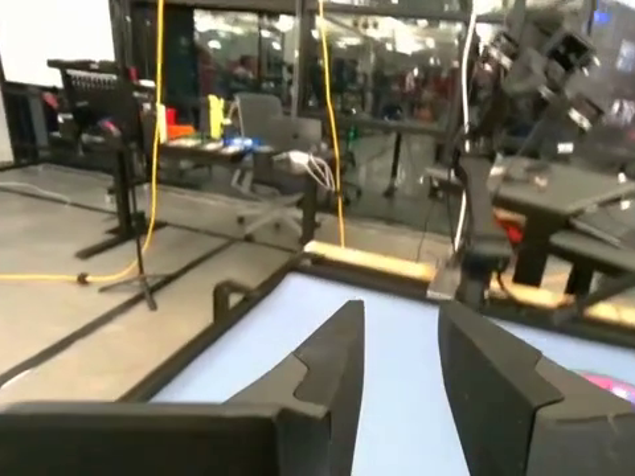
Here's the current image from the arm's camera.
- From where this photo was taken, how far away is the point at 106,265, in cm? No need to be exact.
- ~280 cm
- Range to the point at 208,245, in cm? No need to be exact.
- ~317 cm
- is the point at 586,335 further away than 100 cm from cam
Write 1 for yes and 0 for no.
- 0
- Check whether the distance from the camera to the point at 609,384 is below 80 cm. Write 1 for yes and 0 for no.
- 1
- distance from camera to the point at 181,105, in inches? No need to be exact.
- ~144 in
